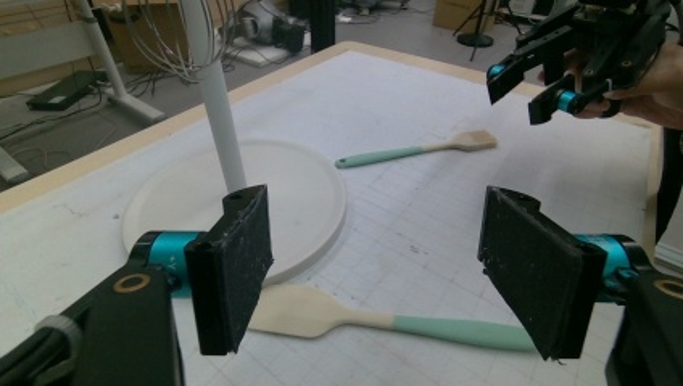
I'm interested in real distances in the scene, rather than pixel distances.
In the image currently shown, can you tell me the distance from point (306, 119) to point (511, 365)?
0.365 meters

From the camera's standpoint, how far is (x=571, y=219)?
0.335m

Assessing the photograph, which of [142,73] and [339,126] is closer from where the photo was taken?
[339,126]

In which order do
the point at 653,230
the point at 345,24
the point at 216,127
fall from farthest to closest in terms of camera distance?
1. the point at 345,24
2. the point at 653,230
3. the point at 216,127

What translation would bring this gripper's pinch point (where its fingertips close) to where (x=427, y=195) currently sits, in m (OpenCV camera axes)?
(0.079, -0.002, 0.247)

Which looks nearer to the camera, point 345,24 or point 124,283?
point 124,283

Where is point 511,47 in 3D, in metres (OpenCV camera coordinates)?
(1.259, -1.062, 2.553)

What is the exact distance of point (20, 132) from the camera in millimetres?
1630

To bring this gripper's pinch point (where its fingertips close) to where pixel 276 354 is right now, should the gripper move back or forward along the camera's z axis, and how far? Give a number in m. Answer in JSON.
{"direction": "forward", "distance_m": 0.121}

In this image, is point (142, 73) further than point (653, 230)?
Yes

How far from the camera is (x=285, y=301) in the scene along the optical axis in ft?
0.864

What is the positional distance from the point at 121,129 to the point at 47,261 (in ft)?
5.311

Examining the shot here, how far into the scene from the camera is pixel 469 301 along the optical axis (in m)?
0.266

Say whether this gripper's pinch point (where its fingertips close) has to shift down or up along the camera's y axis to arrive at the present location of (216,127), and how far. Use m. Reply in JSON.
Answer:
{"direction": "up", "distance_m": 0.058}

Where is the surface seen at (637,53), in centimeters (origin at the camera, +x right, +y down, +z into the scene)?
(22.4, -10.4, 26.2)

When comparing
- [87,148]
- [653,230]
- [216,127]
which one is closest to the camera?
[216,127]

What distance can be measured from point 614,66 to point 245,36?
248.0cm

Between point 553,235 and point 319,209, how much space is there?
10.23 inches

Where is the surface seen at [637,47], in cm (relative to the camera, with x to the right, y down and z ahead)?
(22.6, -11.0, 26.4)

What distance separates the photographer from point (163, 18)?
194.2 centimetres

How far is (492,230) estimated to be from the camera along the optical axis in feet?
0.336

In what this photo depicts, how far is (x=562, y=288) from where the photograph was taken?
0.069 m

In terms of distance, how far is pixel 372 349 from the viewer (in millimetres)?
237

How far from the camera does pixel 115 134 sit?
162.1 centimetres

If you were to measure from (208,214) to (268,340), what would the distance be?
133 millimetres

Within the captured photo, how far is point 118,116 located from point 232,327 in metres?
2.046

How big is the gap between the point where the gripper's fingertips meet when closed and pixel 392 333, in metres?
0.165
